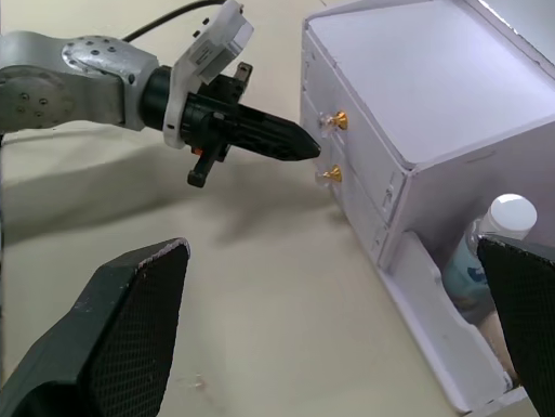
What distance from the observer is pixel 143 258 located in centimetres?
8.2

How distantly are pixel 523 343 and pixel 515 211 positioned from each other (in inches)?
5.97

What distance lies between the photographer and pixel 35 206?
362 millimetres

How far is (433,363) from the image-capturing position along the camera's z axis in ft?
0.889

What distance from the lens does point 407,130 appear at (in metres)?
0.243

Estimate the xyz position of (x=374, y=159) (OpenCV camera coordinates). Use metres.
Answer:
(0.061, -0.030, 0.263)

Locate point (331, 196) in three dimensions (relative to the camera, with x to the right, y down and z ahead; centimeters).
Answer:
(4.6, -1.0, 36.1)

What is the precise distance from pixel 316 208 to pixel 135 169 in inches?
6.48

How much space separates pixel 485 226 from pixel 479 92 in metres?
0.091

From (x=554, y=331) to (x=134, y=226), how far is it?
1.055ft

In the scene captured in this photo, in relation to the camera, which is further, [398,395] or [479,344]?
[398,395]

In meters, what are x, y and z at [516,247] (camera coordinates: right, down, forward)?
(0.049, 0.008, 0.084)

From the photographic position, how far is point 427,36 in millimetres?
300

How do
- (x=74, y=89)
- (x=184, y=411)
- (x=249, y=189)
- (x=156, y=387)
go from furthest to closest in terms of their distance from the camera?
(x=249, y=189), (x=74, y=89), (x=184, y=411), (x=156, y=387)

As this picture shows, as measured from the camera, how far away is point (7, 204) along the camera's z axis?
1.196 feet

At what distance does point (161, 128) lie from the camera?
0.326 metres

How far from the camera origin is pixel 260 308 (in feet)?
1.003

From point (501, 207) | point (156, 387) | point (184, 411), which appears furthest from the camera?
point (184, 411)

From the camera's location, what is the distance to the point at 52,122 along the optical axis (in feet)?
1.059

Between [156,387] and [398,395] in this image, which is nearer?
[156,387]

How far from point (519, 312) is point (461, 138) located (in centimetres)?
17.6

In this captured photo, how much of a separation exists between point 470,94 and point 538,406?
0.740 ft

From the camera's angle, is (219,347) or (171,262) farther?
(219,347)
